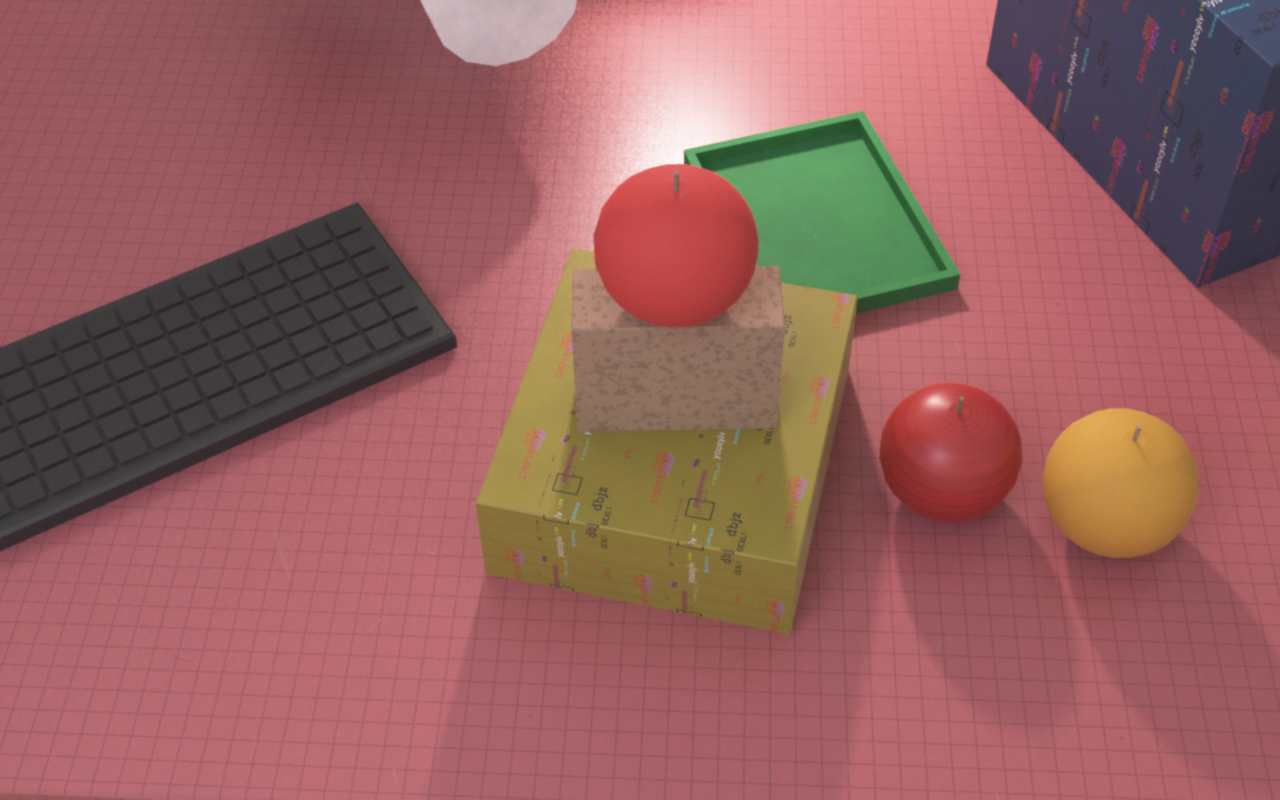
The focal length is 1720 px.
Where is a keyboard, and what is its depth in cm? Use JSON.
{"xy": [203, 366], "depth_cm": 96.1}
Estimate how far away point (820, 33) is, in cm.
117.0
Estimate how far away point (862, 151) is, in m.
1.089
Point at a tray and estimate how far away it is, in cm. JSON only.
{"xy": [834, 211], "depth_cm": 105.4}
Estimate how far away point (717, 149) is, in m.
1.078
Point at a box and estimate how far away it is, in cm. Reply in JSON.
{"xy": [677, 362], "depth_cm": 82.8}
